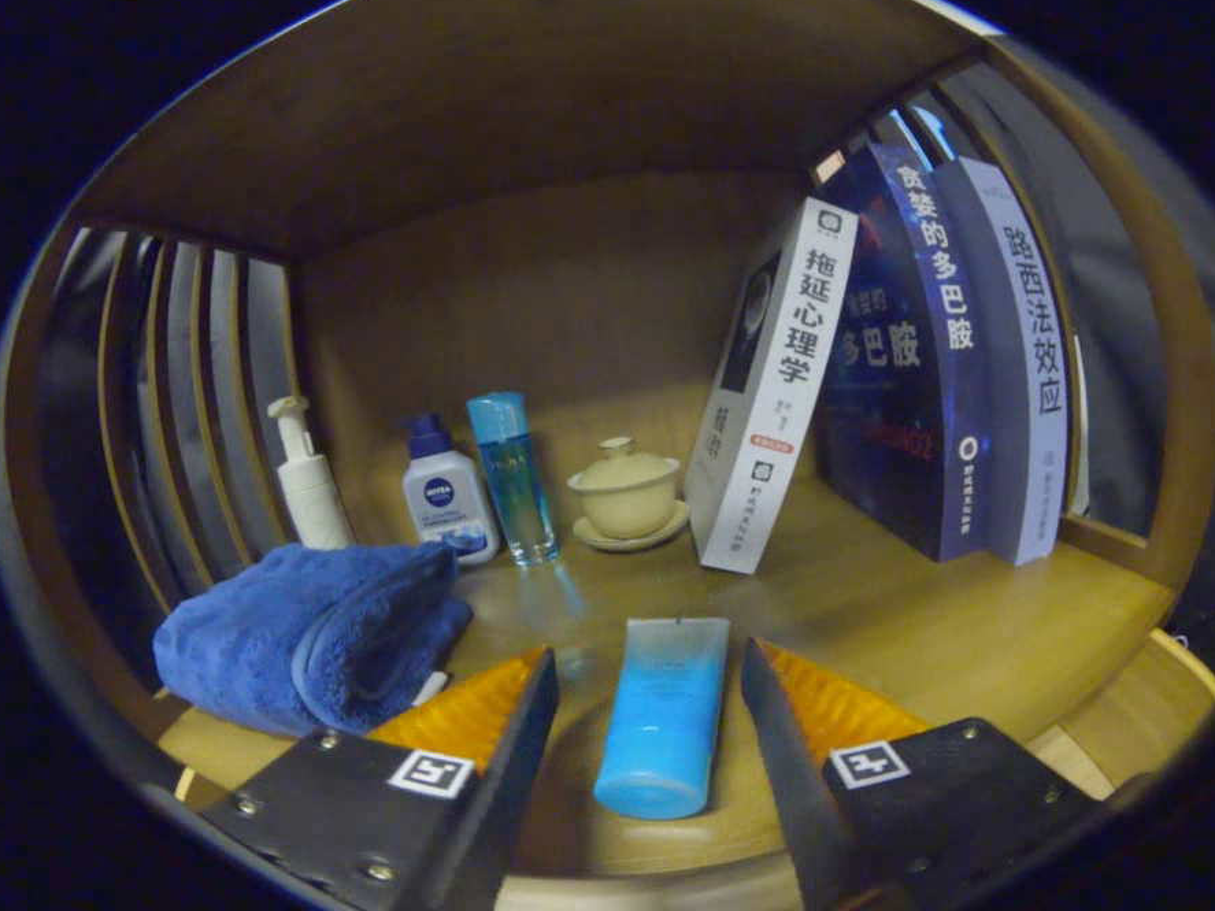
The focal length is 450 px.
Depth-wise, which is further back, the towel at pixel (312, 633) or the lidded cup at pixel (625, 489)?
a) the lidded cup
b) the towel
a
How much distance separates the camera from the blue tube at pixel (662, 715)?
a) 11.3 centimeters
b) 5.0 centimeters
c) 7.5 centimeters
a
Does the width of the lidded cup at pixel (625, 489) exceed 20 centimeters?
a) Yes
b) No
b
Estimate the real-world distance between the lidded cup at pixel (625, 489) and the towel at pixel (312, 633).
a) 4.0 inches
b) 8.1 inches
b
